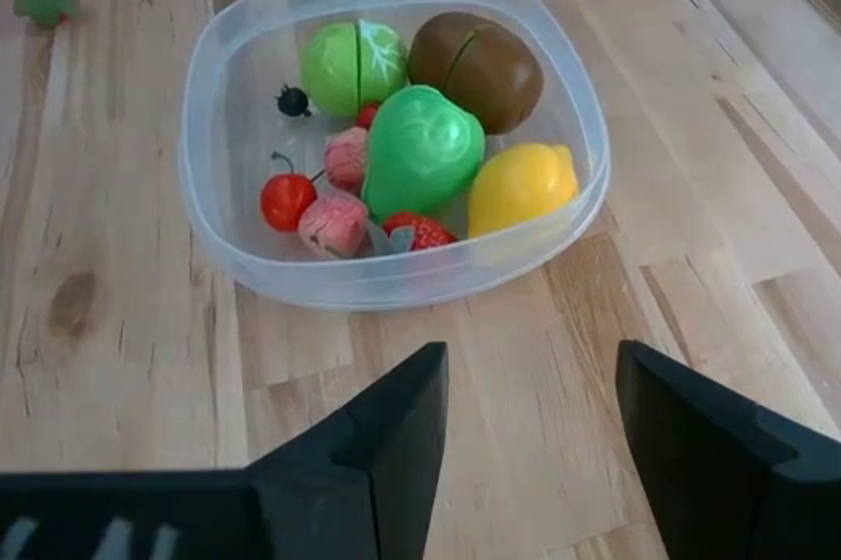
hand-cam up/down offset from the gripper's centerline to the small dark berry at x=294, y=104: 45 mm up
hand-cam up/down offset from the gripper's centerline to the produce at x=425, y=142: 32 mm up
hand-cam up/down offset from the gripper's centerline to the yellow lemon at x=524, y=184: 16 mm up
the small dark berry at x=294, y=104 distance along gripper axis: 182 mm
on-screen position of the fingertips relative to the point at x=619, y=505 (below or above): above
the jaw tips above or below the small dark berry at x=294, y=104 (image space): below
